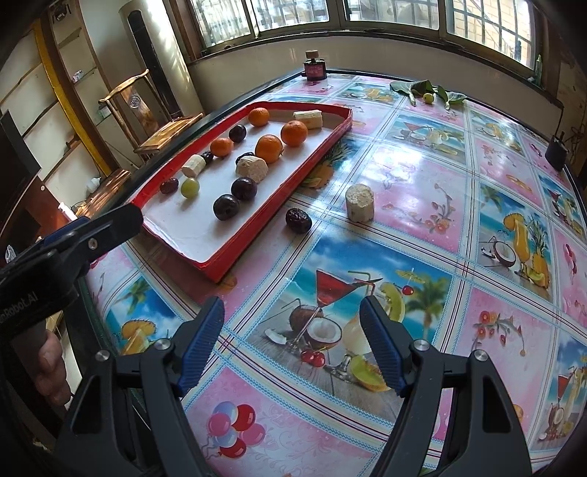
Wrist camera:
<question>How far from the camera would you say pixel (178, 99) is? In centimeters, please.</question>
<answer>140.3 cm</answer>
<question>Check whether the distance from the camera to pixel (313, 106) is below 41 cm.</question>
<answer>yes</answer>
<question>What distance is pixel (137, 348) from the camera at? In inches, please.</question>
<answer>6.0 in</answer>
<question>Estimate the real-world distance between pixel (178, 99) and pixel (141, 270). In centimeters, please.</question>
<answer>184.2 cm</answer>
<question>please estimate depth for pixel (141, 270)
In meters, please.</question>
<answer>0.211 m</answer>
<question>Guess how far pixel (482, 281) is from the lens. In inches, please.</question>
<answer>5.6 in</answer>
